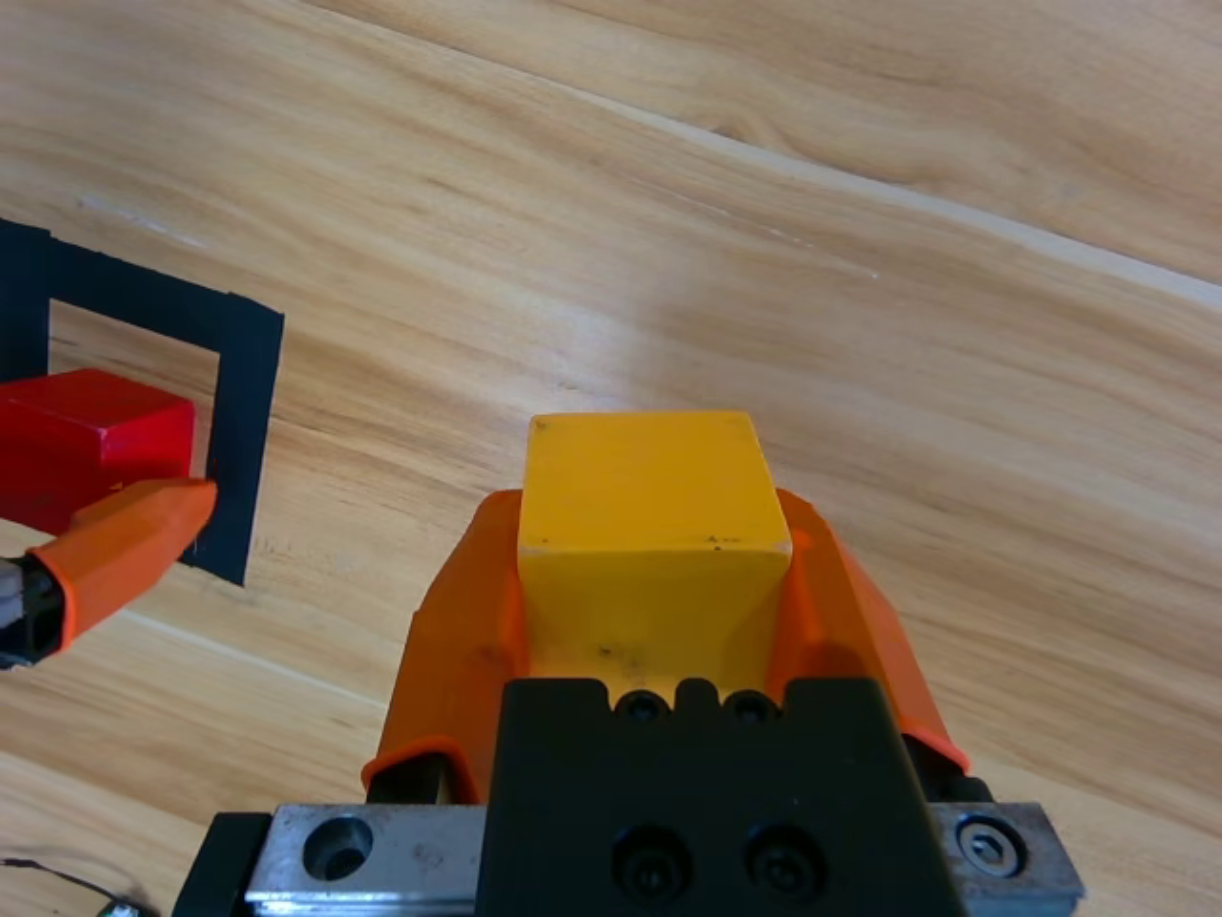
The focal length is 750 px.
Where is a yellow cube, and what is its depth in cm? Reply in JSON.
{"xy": [655, 533], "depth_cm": 11.9}
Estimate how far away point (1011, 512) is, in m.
0.221
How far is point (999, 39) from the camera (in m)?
0.185
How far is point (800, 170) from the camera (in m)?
0.201
